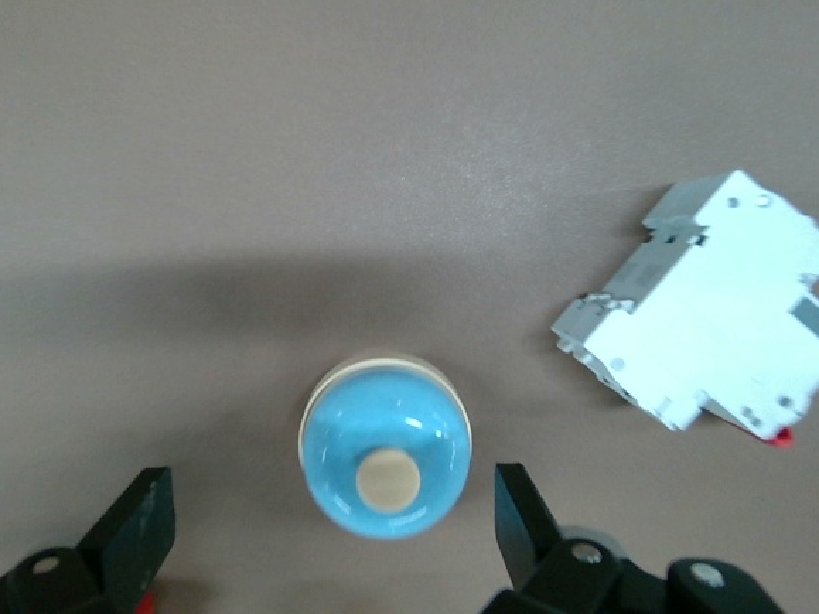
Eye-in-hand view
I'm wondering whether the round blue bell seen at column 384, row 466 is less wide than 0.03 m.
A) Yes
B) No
B
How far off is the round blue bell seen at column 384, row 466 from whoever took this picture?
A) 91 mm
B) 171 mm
B
